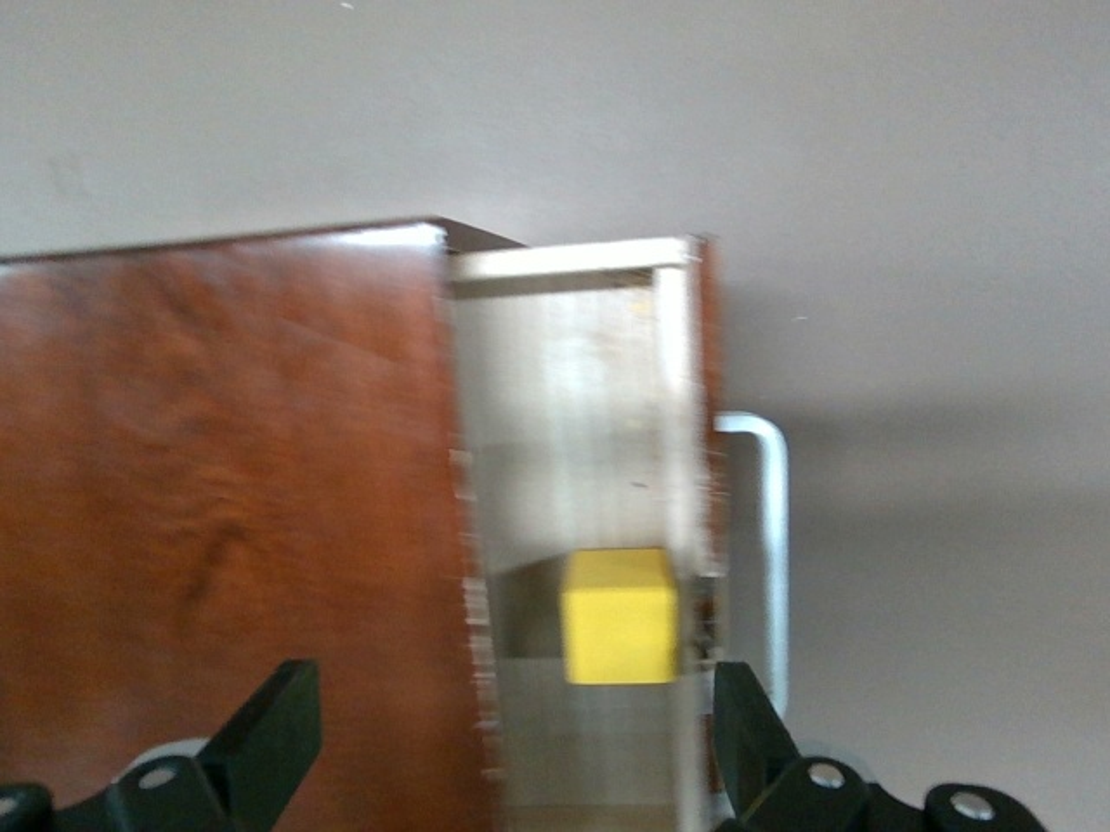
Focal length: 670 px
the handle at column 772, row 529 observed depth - 46.5 centimeters
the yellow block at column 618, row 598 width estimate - 5.3 centimeters
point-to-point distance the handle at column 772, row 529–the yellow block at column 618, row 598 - 19.8 centimeters
